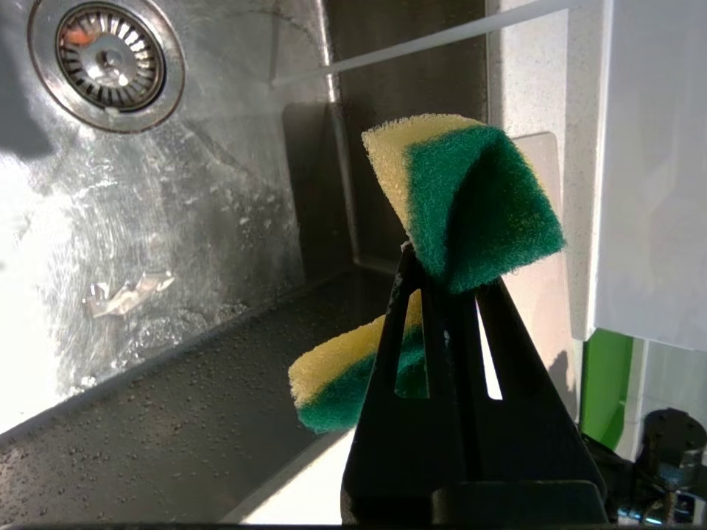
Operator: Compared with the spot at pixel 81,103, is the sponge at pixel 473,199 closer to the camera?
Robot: yes
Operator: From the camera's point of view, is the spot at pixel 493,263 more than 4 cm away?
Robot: yes
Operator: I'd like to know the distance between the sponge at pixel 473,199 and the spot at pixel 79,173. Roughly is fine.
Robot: about 41 cm
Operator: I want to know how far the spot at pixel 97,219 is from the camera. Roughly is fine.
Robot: about 43 cm
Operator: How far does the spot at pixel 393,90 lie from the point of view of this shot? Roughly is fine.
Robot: about 53 cm
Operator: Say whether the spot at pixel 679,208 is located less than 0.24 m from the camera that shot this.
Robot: no
